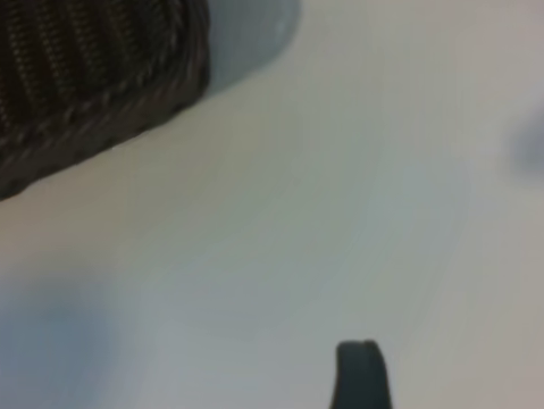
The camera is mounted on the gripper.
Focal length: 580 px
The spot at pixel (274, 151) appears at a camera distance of 35.5 cm.
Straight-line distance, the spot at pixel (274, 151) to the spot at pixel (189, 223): 6.8 cm.
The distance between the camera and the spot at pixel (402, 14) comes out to 35.7 cm.
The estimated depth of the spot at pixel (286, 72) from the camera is 36.6 cm.
